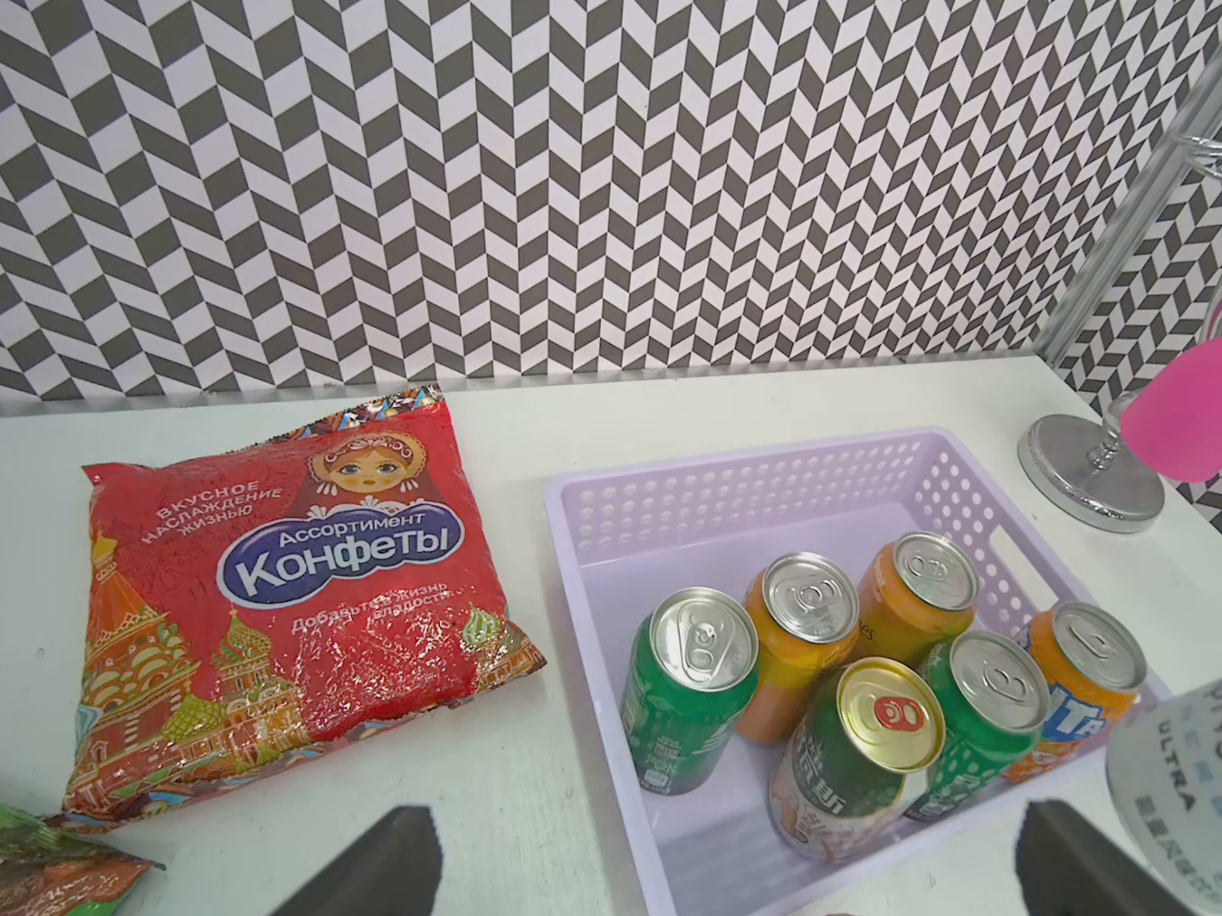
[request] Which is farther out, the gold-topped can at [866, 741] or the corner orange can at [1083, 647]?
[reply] The corner orange can is the farther one.
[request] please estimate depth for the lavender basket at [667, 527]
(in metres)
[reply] About 0.470 m from the camera.
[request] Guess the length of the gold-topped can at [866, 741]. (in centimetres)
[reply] Estimated 11.5 cm.
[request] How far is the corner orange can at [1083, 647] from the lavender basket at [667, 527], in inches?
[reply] approx 10.8 in
